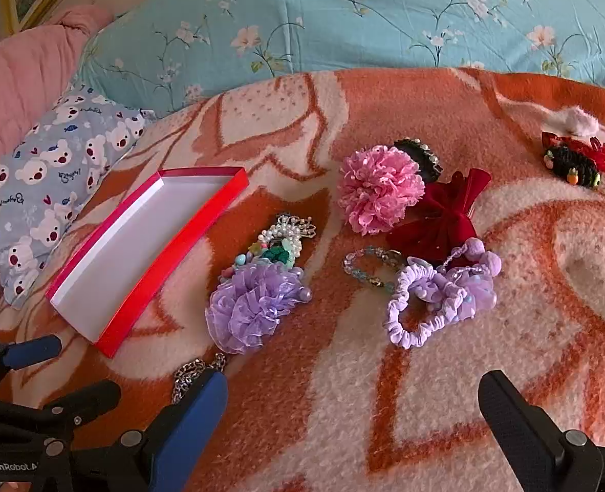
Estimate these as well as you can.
nearest pick (the small black-and-red clip at (x=580, y=162), point (x=110, y=257)): the small black-and-red clip at (x=580, y=162)
depth to the lilac scrunchie at (x=420, y=309): 19 centimetres
point (x=236, y=205) depth from viewpoint: 40 centimetres
point (x=573, y=441) or point (x=83, y=336) in front: point (x=573, y=441)
estimated 3D distance, the small black-and-red clip at (x=580, y=162) to the lilac scrunchie at (x=420, y=309): 26 centimetres
